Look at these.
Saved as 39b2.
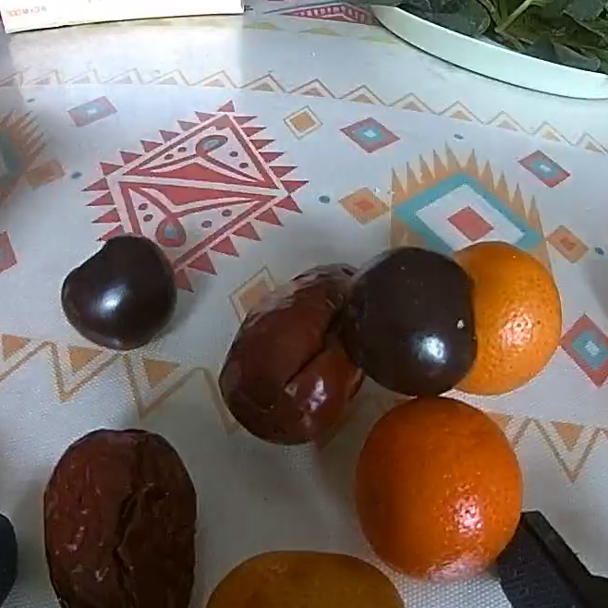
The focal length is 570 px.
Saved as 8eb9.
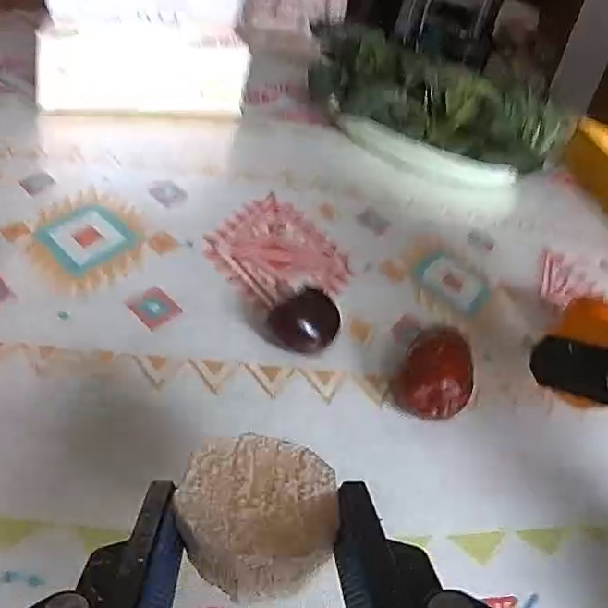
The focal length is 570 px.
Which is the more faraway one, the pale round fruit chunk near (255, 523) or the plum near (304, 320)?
the plum
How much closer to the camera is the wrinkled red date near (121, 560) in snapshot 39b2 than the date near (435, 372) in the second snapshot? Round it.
11 centimetres
